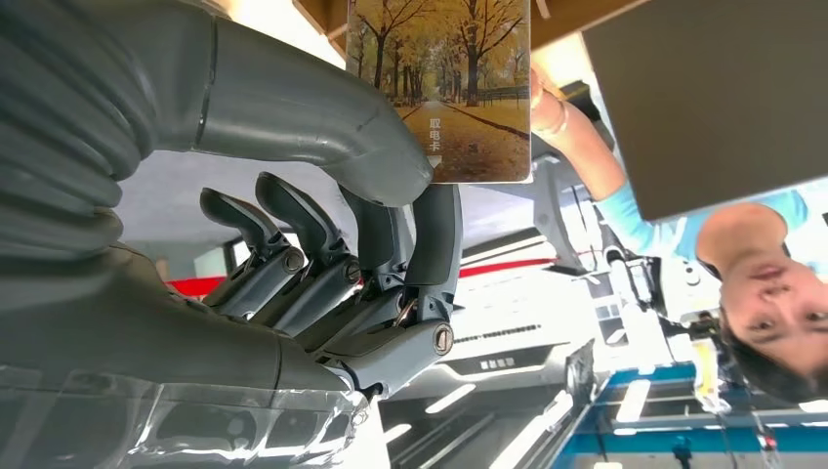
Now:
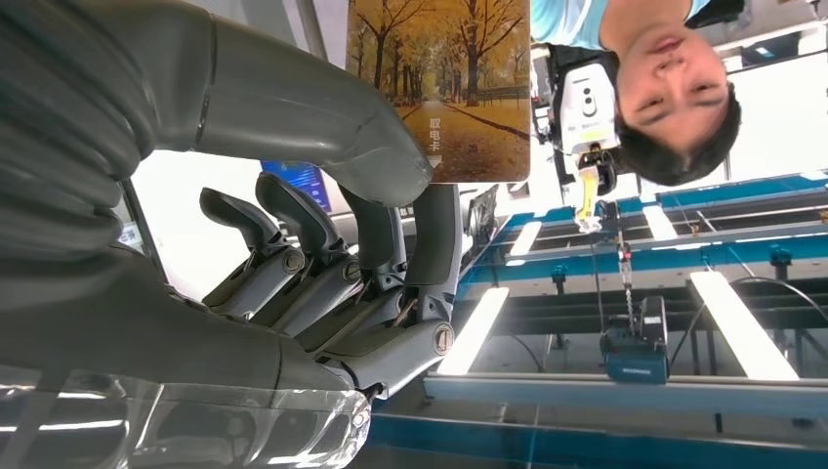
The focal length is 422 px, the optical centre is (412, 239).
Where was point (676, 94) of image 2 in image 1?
[788, 318]
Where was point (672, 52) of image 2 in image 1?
[775, 279]
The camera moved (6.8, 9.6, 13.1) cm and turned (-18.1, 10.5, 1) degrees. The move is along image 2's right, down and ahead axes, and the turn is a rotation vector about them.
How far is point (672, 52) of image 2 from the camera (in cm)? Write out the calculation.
Match in image 1: (775, 279)
Lens distortion: small
With the camera's turn undone = (775, 279) rotated by (18.1, -10.5, -1) degrees = (663, 142)
Parallax in y = 142 − 52 = 90 px
Pixels from centre = 142 − 239 = -97 px
Depth = (focal length × move down − pixels from centre × move ahead) ÷ parallax = (422 × 9.6 − (-97) × 13.1) ÷ 90 = (4051.2 − (-1270.7)) ÷ 90 = 5321.9 ÷ 90 = 59.1 cm
